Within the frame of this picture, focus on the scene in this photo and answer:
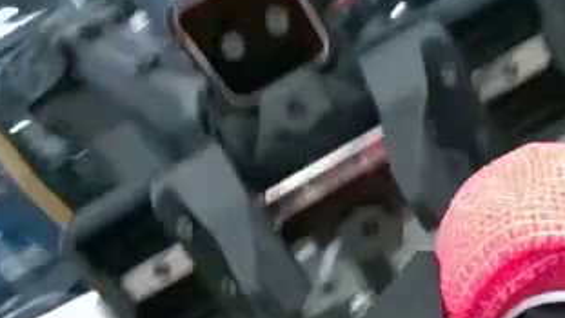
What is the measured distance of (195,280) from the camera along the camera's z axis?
220mm

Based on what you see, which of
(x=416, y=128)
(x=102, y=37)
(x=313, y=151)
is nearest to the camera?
(x=416, y=128)

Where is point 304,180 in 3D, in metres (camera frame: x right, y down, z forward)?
(0.009, 0.008, 0.215)

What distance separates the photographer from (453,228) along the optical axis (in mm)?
99

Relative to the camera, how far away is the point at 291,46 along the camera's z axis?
0.721 feet

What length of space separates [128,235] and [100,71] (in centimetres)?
26.8

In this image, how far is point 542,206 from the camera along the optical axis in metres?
0.086

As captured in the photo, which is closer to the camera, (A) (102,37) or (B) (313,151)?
(B) (313,151)

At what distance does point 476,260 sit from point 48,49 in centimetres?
43.8

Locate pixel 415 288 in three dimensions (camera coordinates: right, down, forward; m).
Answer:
(0.020, 0.019, 0.086)

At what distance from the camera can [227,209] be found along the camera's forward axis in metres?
0.193

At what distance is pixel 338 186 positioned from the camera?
0.703 feet

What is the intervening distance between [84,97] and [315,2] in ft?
1.001

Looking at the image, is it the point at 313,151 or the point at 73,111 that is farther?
the point at 73,111

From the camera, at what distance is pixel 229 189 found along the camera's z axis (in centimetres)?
19.4

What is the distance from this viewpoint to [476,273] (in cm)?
8.2

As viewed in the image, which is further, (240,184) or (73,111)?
(73,111)

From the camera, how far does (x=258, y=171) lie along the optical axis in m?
0.220

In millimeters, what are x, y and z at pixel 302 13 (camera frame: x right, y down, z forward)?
(8, -52, 217)

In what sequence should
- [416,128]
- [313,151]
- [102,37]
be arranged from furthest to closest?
[102,37]
[313,151]
[416,128]

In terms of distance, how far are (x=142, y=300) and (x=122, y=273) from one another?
12 millimetres

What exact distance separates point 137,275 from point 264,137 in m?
0.066

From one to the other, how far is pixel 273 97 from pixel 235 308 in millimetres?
77
